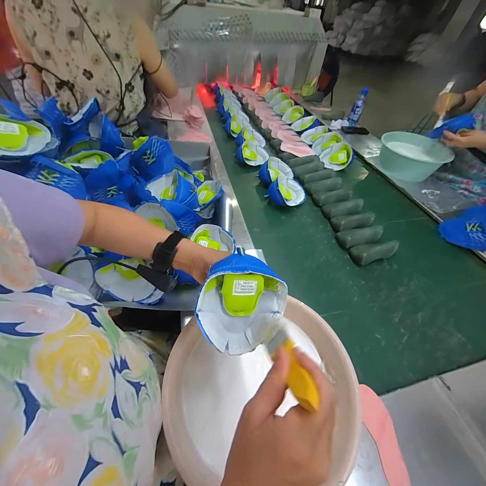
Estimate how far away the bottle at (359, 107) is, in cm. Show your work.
Opposite edges: (365, 88), (350, 127)
Real size ≈ 27.6 cm
Size in the image = √((365 − 350)² + (127 − 88)²) = 42 px
Focal length ≈ 220 px
Distance from the camera = focal length × real size / size in the image = 220 × 27.6 / 42 = 144.6 cm
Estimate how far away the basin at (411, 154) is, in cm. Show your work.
Opposite edges: (380, 139), (454, 157)
Real size ≈ 38.6 cm
Size in the image = √((454 − 380)² + (157 − 139)²) = 76 px
Distance from the camera = focal length × real size / size in the image = 220 × 38.6 / 76 = 111.7 cm
